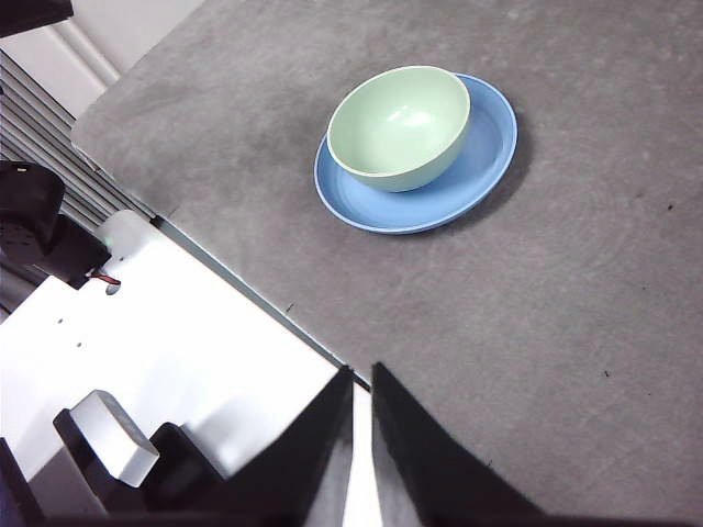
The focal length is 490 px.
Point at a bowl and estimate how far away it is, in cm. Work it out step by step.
Location: (397, 132)
Edge pixels: (359, 179), (445, 71)
Size in pixels = sqrt((445 - 359)^2 + (179 - 71)^2) = 138 px
Physical size: about 13.3 cm
Depth = focal length * physical size / size in pixels = 490 * 13.3 / 138 = 47.2 cm
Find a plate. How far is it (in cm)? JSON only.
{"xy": [425, 208], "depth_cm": 46.3}
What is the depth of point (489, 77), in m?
0.525
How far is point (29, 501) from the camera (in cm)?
34.2
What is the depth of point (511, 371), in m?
0.369
